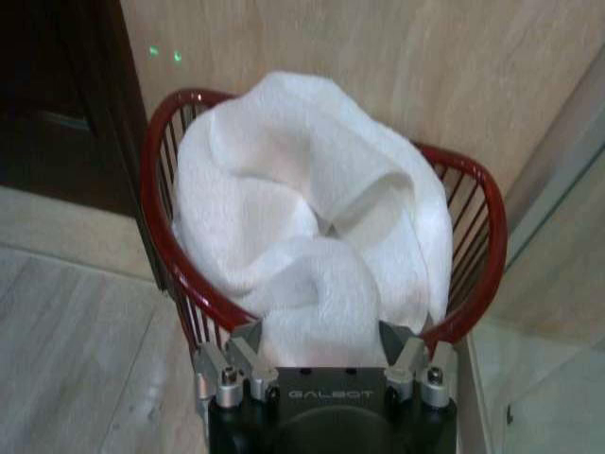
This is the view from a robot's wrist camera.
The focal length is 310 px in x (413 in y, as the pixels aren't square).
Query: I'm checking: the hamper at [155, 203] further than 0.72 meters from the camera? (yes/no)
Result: no
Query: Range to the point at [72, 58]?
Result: roughly 0.508 meters
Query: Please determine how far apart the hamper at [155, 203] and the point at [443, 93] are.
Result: roughly 0.325 meters
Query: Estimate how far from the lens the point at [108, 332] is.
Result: roughly 0.625 meters
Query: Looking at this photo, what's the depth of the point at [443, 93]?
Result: roughly 0.350 meters
